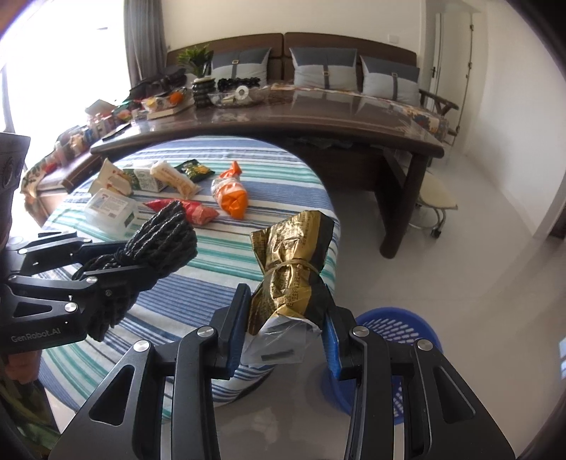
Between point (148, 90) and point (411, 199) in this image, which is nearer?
point (411, 199)

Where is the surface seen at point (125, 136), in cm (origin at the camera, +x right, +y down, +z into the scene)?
(-56.8, -35.7, 59.5)

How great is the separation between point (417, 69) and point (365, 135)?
1789 millimetres

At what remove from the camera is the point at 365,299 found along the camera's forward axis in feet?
2.244

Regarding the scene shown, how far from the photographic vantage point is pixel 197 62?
62.2 centimetres

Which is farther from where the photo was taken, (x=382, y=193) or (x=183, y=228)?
(x=382, y=193)

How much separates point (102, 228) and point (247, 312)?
0.984 ft

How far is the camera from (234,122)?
53.7 centimetres

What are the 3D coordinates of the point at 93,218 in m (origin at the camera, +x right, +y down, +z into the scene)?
(-0.289, -0.024, 0.247)

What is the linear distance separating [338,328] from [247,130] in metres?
0.564

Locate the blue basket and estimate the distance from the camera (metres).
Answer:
(406, 329), 0.403 metres

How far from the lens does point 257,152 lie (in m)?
0.453

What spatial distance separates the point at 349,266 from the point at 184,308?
0.686 metres

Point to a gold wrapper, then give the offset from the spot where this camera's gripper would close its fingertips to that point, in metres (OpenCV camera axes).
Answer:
[293, 268], offset (0.005, -0.020, -0.024)

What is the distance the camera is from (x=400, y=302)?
666 millimetres

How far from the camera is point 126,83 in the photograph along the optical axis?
1490 millimetres

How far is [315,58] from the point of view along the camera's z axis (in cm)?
140.4

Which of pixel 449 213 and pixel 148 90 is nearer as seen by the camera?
pixel 449 213

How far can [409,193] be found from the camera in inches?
24.11
